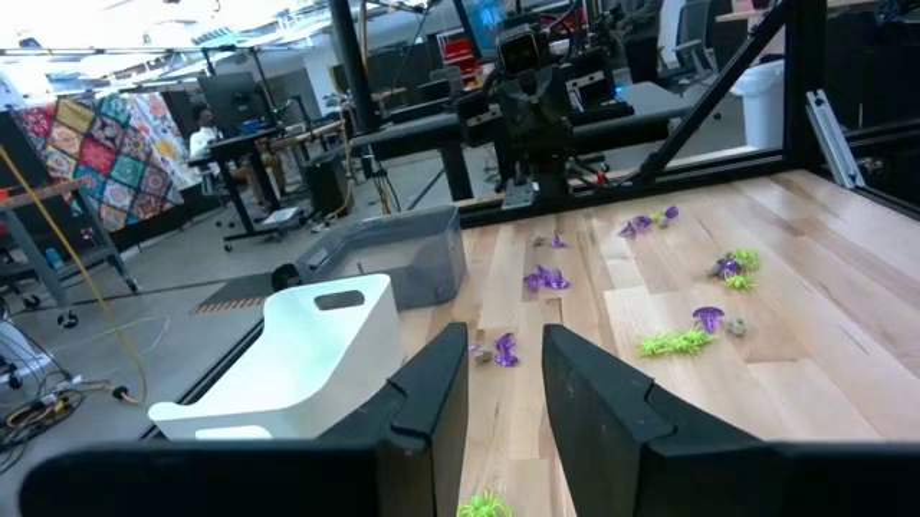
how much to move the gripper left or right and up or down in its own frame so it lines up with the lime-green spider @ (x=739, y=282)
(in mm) Right: 248 mm and down: 110 mm.
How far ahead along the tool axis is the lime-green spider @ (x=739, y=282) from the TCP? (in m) 0.308 m.
